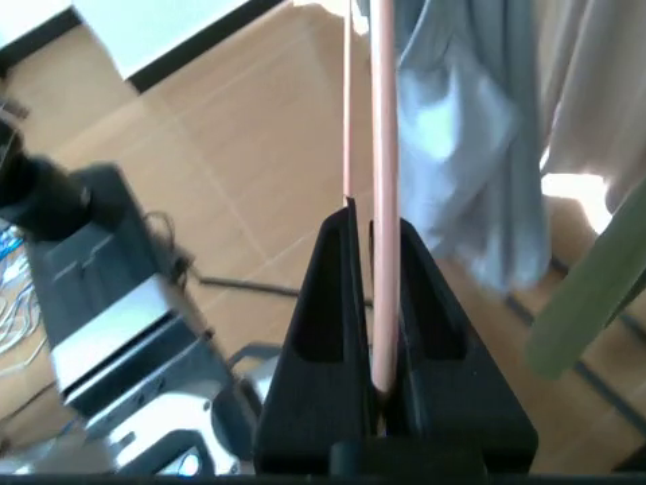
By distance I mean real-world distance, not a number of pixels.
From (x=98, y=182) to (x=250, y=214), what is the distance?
92.3 centimetres

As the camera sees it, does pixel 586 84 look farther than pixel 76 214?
Yes

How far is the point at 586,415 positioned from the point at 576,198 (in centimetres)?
50.0

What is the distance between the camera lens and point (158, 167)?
5.646ft

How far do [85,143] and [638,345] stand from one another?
2098 mm

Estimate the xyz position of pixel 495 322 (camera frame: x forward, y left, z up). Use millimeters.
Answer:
(1017, -409, -189)

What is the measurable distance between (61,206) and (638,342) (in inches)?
43.06

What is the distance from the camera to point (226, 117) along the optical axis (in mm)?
1711

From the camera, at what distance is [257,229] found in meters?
1.44

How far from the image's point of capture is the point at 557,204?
3.489 feet

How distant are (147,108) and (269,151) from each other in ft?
2.31

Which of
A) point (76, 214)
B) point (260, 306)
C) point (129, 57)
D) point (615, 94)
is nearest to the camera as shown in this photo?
point (76, 214)

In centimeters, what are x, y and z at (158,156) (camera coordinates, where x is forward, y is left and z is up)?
(174.8, 65.3, 34.0)

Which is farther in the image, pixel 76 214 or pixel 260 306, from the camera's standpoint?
pixel 260 306

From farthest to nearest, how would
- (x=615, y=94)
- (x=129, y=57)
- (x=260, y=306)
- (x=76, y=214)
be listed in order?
(x=129, y=57) > (x=260, y=306) > (x=615, y=94) > (x=76, y=214)

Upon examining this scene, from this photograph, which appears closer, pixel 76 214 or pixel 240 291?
pixel 76 214

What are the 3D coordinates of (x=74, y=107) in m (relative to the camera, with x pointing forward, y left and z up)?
(2.076, 1.172, 0.640)

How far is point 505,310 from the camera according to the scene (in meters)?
1.02

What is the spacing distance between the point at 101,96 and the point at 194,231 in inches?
39.55

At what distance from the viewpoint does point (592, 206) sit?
40.27 inches

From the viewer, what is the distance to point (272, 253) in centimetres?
138.4

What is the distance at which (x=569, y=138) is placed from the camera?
101.3cm

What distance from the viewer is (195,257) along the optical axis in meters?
1.48
